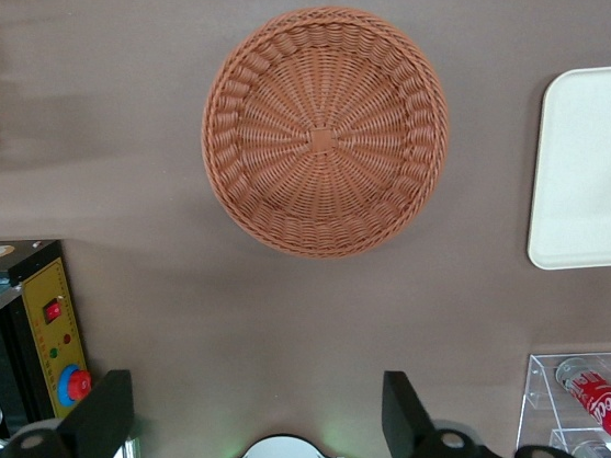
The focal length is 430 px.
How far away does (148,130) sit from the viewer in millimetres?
557

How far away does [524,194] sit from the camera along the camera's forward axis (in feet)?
1.925

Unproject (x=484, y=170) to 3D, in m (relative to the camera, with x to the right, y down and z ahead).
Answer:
(0.238, -0.078, 0.577)

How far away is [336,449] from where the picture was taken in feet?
2.348

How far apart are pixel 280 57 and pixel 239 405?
0.533 meters

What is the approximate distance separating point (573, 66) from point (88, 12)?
60.0 cm

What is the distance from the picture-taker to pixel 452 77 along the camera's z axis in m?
0.541

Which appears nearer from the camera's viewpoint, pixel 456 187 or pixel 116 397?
pixel 116 397

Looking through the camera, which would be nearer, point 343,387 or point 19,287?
point 19,287

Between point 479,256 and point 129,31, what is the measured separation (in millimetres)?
553

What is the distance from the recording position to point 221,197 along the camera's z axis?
528 mm

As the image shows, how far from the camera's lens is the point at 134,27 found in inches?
20.51

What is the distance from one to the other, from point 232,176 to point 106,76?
0.670 ft

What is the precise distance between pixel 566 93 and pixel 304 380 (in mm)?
545

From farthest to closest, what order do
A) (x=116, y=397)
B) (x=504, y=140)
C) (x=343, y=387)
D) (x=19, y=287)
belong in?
1. (x=343, y=387)
2. (x=504, y=140)
3. (x=19, y=287)
4. (x=116, y=397)

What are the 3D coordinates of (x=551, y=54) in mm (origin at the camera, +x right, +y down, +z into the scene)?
(302, -215, 536)

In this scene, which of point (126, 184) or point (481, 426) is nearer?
point (126, 184)

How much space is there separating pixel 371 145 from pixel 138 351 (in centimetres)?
47.1

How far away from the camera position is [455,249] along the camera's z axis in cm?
61.0

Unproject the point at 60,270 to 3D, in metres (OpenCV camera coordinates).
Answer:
(-0.349, 0.059, 0.592)

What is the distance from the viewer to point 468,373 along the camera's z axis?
26.42 inches

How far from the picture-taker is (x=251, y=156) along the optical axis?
1.824 ft

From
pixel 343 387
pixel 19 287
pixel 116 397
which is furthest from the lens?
pixel 343 387
